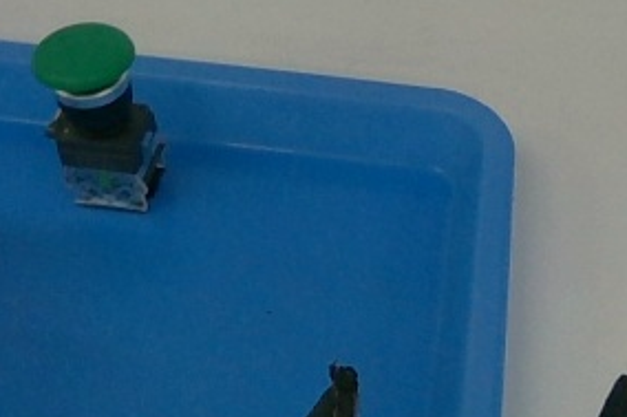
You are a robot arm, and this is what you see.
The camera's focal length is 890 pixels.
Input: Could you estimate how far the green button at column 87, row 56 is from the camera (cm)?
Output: Somewhere near 33.5 cm.
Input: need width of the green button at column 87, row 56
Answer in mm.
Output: It measures about 37 mm.
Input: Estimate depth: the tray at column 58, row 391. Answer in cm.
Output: Approximately 32.5 cm.
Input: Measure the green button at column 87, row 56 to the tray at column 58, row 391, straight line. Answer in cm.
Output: Around 12.6 cm, point to point.
